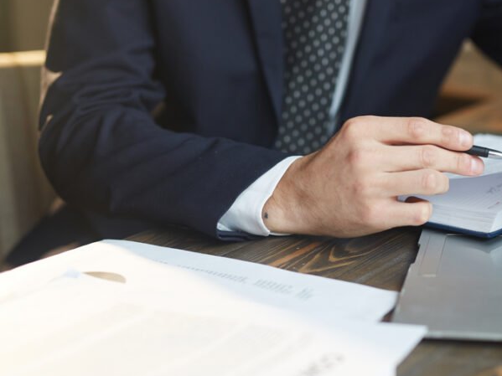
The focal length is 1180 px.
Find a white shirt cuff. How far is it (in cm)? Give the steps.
Pixel: (254, 203)
Edge pixels: (232, 231), (289, 157)
Span in the image = √((289 - 232)² + (231 - 157)²) = 93 px
Physical span ≈ 7.5 cm
Distance = focal length · physical span / span in the image = 1180 · 7.5 / 93 = 95.2 cm
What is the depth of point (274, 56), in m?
1.221
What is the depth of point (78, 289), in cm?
79.2
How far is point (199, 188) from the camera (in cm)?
95.5
